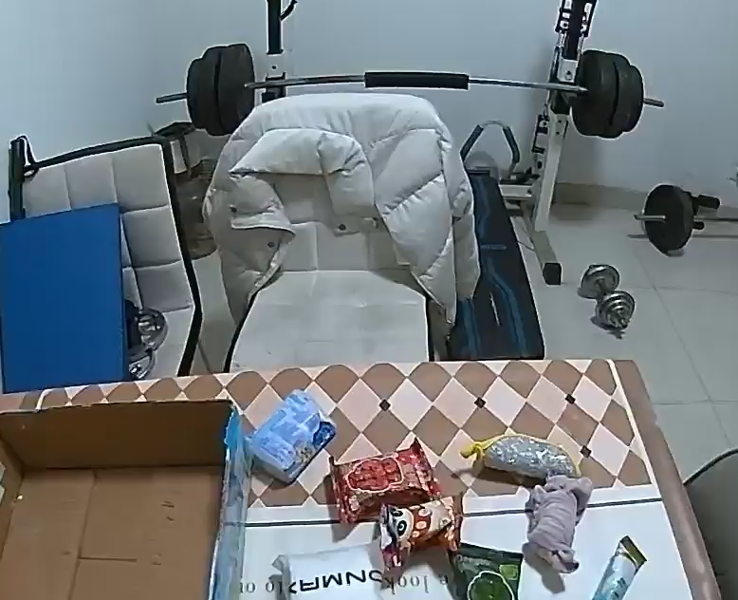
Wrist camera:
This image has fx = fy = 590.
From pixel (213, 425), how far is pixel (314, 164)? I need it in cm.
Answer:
79.4 centimetres
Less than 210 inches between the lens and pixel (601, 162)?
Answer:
yes
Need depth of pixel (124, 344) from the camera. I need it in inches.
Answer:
45.4 inches
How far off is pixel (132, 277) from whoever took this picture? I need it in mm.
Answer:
1308 millimetres
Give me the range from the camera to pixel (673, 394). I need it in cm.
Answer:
163.6 centimetres
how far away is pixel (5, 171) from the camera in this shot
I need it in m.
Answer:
1.151 metres
